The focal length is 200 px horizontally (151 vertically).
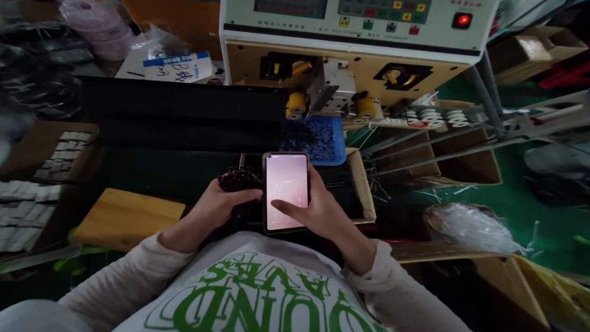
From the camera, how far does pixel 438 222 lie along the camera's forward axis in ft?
4.146

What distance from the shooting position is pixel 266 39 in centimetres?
28.1

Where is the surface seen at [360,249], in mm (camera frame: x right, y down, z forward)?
(80, 137, 278)

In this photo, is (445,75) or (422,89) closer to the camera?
(445,75)

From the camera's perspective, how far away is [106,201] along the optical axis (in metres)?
0.701

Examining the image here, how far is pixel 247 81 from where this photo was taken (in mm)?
373

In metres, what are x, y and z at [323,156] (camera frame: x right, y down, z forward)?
(0.078, -0.036, 0.566)

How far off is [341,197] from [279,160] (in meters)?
0.533

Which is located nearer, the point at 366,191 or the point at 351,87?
the point at 351,87

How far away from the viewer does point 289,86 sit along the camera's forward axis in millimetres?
397

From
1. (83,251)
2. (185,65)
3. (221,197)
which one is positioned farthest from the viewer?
(83,251)

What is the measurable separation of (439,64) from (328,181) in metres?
0.539

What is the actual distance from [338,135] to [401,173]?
2.966 feet

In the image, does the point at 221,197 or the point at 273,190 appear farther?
the point at 273,190

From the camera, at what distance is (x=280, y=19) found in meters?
0.272

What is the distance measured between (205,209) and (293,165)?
0.501 feet

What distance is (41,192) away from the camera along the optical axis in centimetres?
85.7

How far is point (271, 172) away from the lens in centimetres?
30.5

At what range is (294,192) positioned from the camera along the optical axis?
323 mm

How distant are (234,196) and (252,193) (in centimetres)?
2.5

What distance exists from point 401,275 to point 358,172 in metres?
0.501

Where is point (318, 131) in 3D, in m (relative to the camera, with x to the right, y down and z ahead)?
(0.068, -0.134, 0.577)

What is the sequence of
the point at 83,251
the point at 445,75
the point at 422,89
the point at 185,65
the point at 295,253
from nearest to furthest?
the point at 295,253, the point at 445,75, the point at 422,89, the point at 185,65, the point at 83,251
